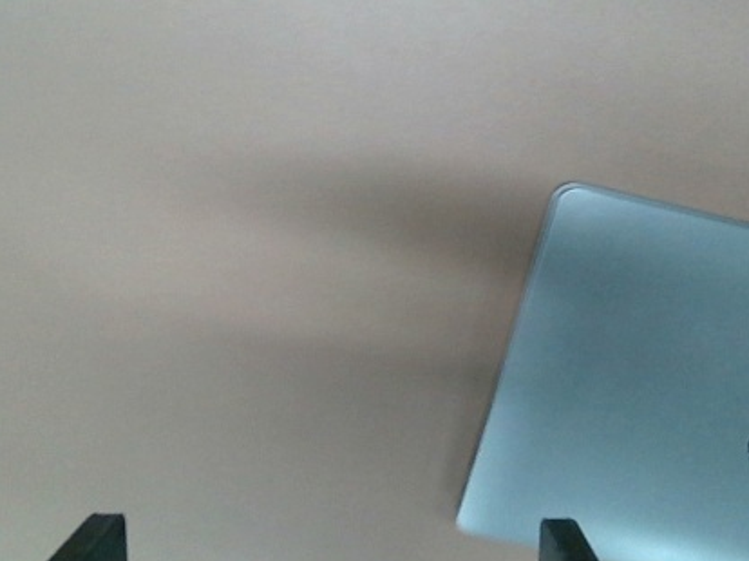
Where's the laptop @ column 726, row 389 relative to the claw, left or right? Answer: right
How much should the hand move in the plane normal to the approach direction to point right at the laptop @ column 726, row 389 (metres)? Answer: right: 0.194m, then down: 0.021m
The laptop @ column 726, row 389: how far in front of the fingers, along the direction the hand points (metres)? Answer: 0.205m
